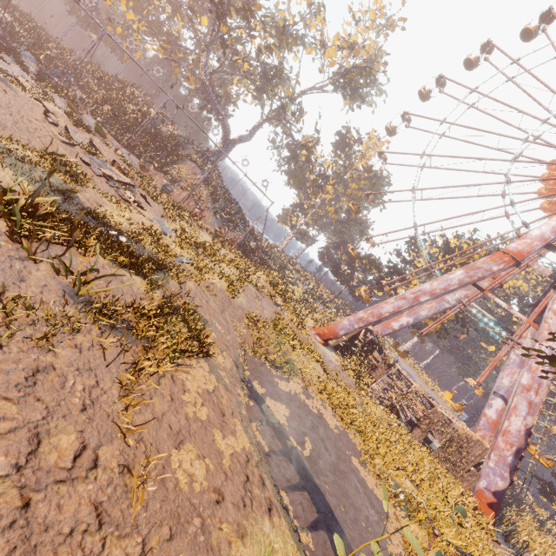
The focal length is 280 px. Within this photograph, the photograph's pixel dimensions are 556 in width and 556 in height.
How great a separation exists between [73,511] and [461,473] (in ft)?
82.5

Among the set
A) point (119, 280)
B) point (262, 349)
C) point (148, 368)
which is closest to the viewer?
point (148, 368)

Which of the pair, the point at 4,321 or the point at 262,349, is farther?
the point at 262,349

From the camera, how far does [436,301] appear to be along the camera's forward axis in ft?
92.6

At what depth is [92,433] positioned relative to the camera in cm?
407

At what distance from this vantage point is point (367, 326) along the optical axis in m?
24.4

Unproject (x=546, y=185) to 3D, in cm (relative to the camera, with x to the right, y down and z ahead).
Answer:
(2326, -800, 2405)

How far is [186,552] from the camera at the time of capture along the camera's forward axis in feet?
12.5

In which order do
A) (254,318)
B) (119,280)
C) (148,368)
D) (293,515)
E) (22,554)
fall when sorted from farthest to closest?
(254,318) → (119,280) → (293,515) → (148,368) → (22,554)

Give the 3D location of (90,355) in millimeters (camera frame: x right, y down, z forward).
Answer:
(-3433, 1426, 5098)

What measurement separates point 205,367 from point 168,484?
3340 mm

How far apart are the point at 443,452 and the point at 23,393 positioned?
25759 millimetres

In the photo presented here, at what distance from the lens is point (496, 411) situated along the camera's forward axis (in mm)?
23750

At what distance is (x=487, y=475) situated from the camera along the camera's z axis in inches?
682

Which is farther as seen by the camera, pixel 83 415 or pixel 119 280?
pixel 119 280

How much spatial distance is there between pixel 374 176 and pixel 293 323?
157 ft

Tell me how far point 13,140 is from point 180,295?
7.82 metres

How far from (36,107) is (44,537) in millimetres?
20010

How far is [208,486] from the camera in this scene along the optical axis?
4.89m

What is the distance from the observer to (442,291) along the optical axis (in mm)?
22328

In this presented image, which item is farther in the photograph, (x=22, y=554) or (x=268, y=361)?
(x=268, y=361)

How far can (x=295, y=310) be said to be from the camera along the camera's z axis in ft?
76.7

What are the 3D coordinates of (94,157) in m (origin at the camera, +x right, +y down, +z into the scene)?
(-10.40, -6.81, 15.74)
